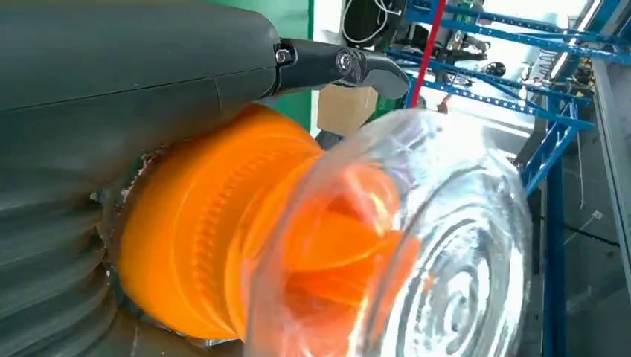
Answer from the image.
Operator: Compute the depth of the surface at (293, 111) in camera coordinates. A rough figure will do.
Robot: ~0.83 metres.
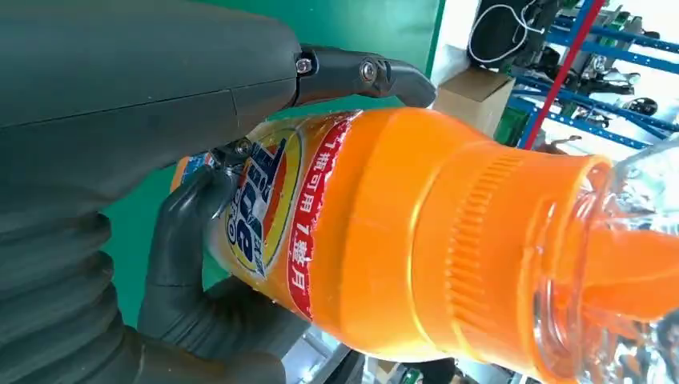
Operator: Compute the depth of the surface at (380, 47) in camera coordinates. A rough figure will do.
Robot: ~0.58 metres.
